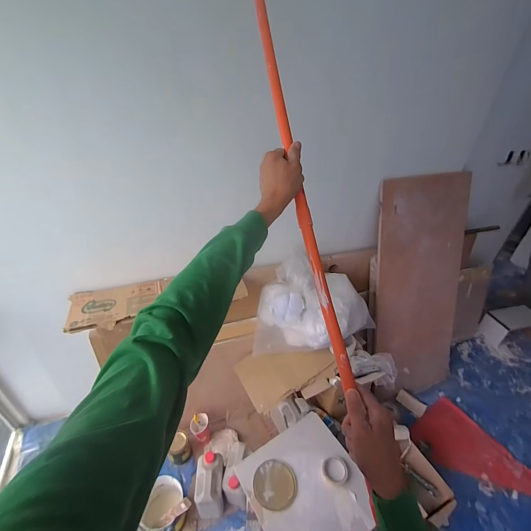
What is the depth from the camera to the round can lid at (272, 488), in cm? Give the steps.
Opposite edges: (274, 459), (274, 511)
Physical span parallel to the image plane ≈ 19.3 cm
Span in the image = 511 − 459 = 52 px
Focal length ≈ 290 px
Depth = focal length × physical span / span in the image = 290 × 19.3 / 52 = 107.6 cm
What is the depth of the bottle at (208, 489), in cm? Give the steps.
Opposite edges: (208, 451), (209, 519)
Physical span parallel to the image plane ≈ 29.2 cm
Span in the image = √((209 − 208)² + (519 − 451)²) = 68 px
Depth = focal length × physical span / span in the image = 290 × 29.2 / 68 = 124.5 cm
